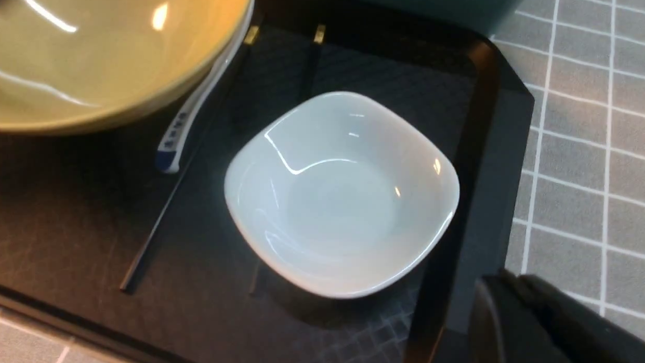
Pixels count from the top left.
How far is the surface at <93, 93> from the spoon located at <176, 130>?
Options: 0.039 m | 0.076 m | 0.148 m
0.076 m
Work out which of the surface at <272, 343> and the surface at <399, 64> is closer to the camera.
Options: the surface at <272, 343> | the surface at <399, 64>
the surface at <272, 343>
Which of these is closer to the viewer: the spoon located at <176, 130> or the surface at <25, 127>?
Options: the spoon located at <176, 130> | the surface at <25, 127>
the surface at <25, 127>
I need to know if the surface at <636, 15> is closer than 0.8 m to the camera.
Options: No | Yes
Yes
